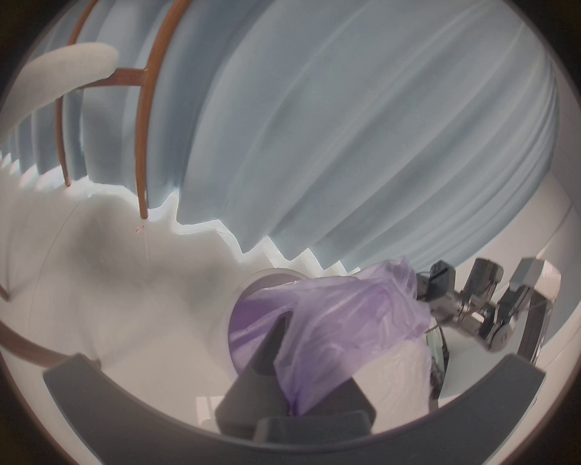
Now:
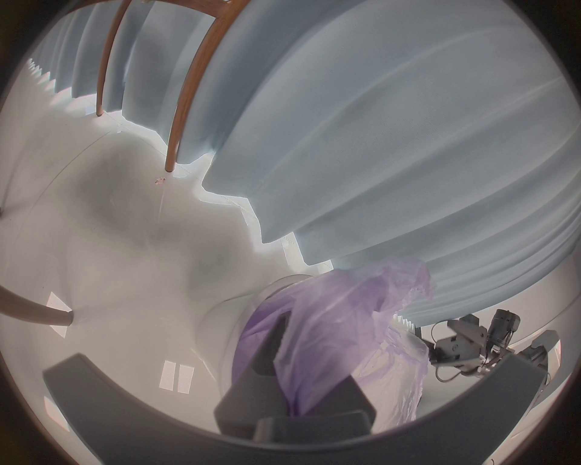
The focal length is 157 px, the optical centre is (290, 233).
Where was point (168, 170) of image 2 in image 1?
[144, 217]
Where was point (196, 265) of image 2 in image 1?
[192, 289]
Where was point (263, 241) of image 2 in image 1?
[243, 251]
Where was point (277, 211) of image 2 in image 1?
[245, 223]
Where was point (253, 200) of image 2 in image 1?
[224, 219]
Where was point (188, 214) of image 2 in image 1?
[172, 248]
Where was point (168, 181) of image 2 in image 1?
[147, 226]
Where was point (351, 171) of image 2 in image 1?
[290, 171]
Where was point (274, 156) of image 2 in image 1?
[228, 178]
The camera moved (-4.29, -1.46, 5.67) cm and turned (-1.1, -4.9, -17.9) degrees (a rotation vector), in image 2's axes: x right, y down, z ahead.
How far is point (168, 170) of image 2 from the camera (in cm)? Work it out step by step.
Same point in image 1: (144, 217)
Lens distortion: too large to triangulate
Depth by eye ≈ 33.8 cm
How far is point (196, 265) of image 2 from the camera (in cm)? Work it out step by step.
Same point in image 1: (192, 289)
Lens distortion: too large to triangulate
Depth by eye ≈ 33.0 cm
